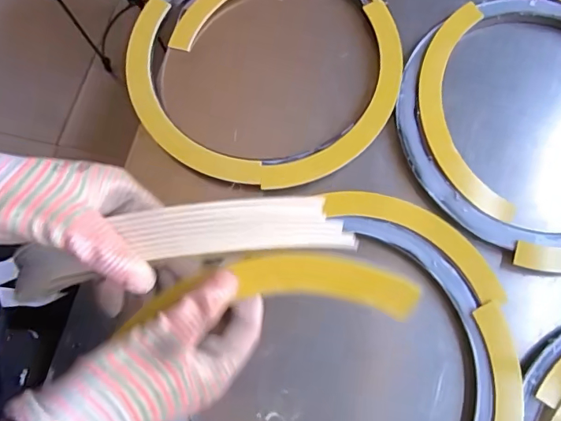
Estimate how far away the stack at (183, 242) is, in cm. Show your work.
Edges: (17, 277), (340, 222)
True size ≈ 23.2 cm
Size in the image = √((340 − 17)² + (277 − 222)²) = 328 px
Focal length ≈ 460 px
Depth = focal length × true size ÷ size in the image = 460 × 23.2 ÷ 328 = 32.5 cm
